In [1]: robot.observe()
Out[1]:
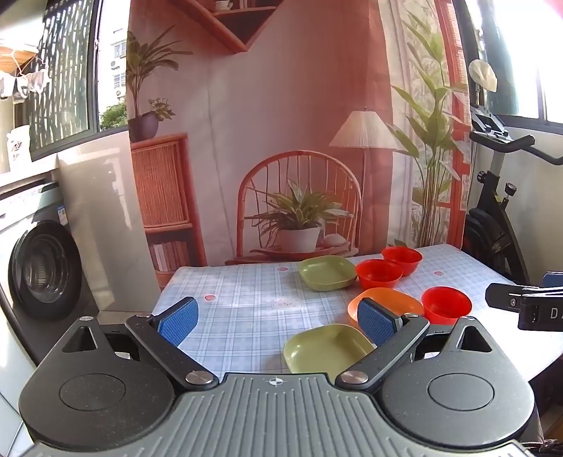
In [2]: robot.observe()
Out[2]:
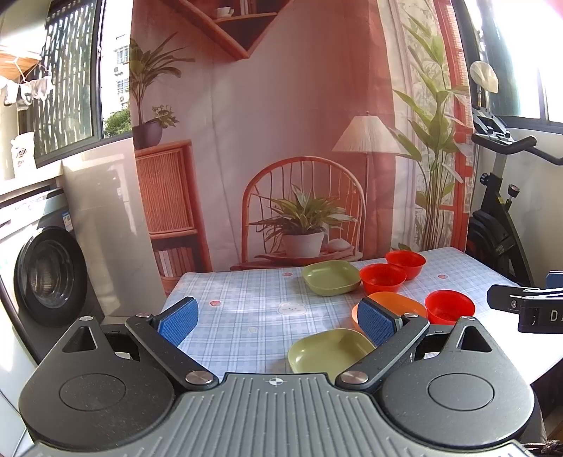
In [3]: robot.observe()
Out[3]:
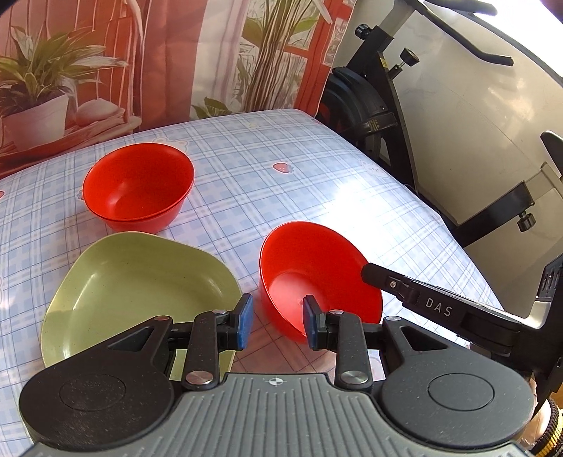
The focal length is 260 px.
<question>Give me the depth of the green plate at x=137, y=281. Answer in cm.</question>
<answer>about 20.0 cm</answer>
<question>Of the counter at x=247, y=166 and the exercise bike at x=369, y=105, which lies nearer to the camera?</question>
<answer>the counter</answer>
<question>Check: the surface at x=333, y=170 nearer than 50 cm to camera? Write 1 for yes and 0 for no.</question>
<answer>1</answer>
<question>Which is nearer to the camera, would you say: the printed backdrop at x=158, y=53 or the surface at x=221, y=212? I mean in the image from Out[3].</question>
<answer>the surface at x=221, y=212</answer>
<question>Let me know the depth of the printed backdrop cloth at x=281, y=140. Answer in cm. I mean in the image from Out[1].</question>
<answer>about 73.5 cm</answer>
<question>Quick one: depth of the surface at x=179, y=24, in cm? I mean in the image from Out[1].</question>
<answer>about 57.5 cm</answer>
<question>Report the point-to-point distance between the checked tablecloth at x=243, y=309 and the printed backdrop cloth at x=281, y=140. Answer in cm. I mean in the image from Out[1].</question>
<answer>about 48.7 cm</answer>
